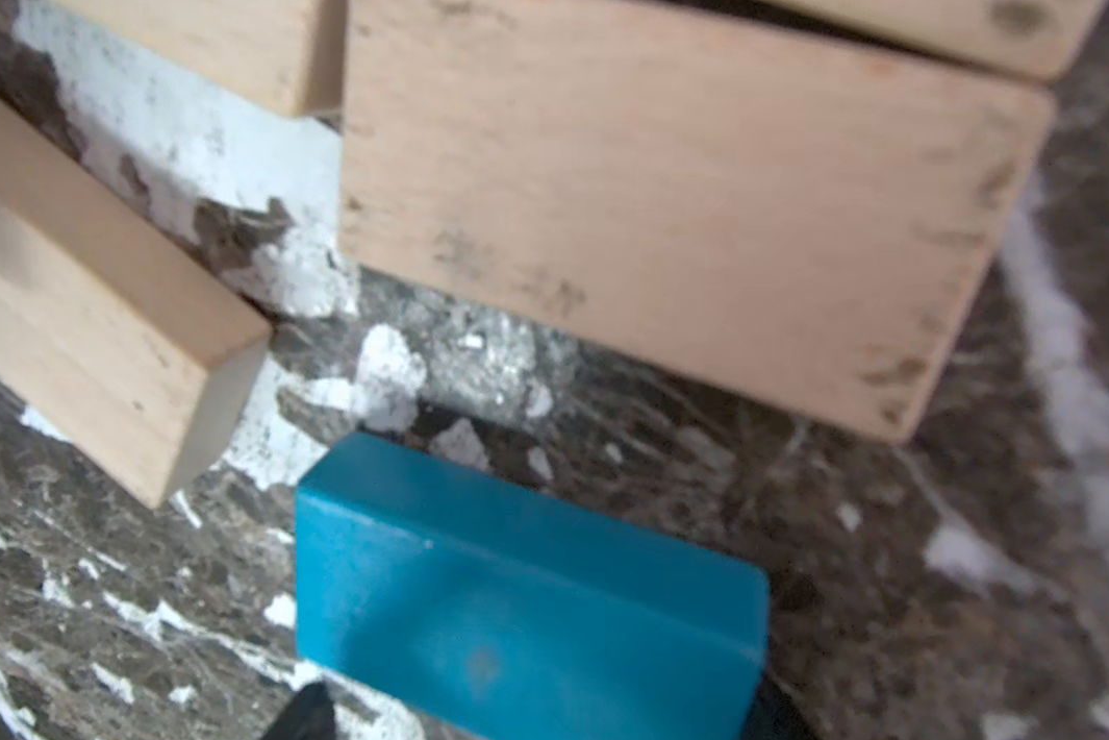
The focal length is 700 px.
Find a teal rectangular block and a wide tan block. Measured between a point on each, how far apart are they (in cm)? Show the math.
Teal rectangular block: pixel (562, 630), depth: about 8.5 cm
Wide tan block: pixel (83, 309), depth: about 9.4 cm
Offset in the image plane: about 7.3 cm
Depth offset = 9.4 - 8.5 = 0.9 cm
Distance = sqrt(offset in the image plane^2 + depth offset^2) = sqrt(7.3^2 + 0.9^2) = 7.4 cm
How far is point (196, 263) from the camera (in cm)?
10.2
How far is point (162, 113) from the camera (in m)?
0.098
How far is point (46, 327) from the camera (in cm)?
9.8
